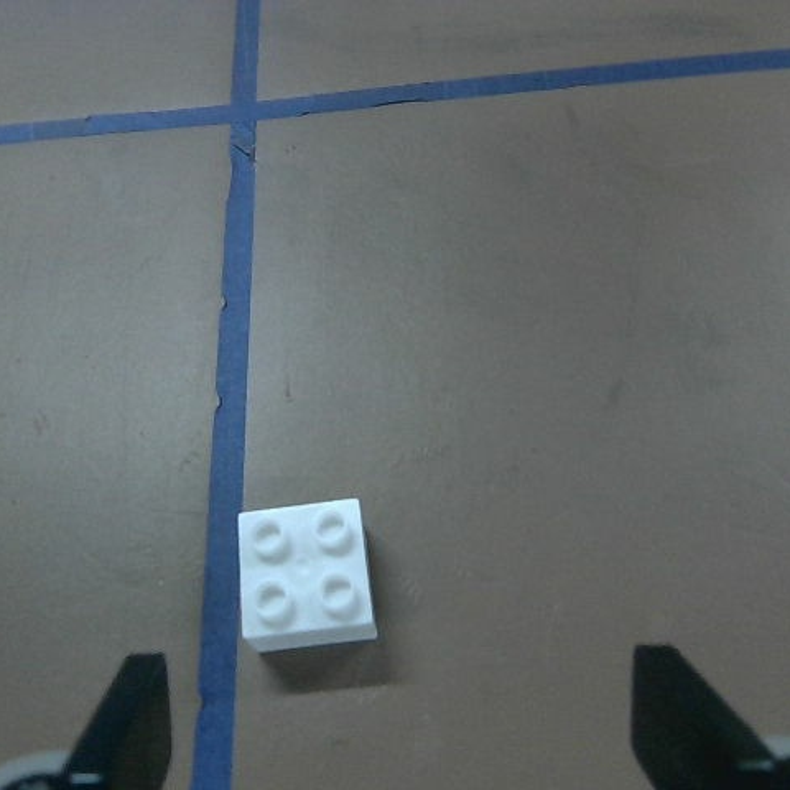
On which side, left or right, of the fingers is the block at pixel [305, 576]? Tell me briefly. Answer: Should be left.
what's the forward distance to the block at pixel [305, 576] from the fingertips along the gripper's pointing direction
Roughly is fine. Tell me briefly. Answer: Looks like 0.03 metres.
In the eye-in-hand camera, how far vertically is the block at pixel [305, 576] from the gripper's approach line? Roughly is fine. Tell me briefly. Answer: Roughly 0.01 metres up.
